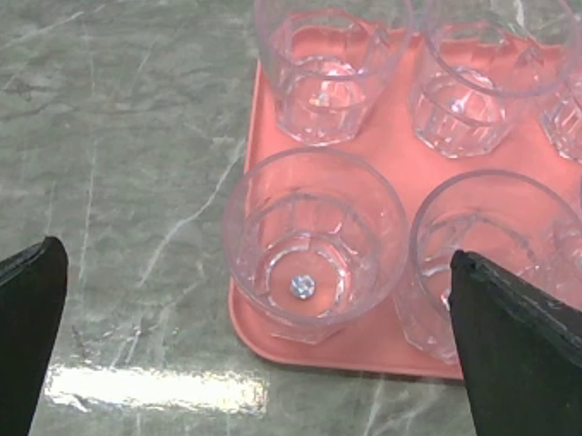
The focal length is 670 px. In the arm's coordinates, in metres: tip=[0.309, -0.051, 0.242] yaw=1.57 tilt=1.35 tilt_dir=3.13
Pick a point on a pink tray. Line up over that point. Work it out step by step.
Pink tray: pixel (375, 345)
Spot straight below the gripper: (246, 412)
Offset right in the picture ~ 0.069 m
Offset up in the picture ~ 0.035 m
Picture right, in the arm's axes = (cos(yaw), sin(yaw)) = (cos(1.57), sin(1.57)) = (0.001, 1.000)
Picture up, in the arm's axes = (-sin(yaw), cos(yaw)) = (-1.000, 0.001)
Move = offset right * picture right + offset up * picture up = 0.069 * (0.001, 1.000) + 0.035 * (-1.000, 0.001) = (-0.035, 0.069) m
Target = tip + move = (0.309, -0.051) + (-0.035, 0.069) = (0.274, 0.018) m
Distance to move = sqrt((-0.035)**2 + 0.069**2) = 0.077 m
Already lined up (within 0.02 m)? 0.077 >= 0.02, so no
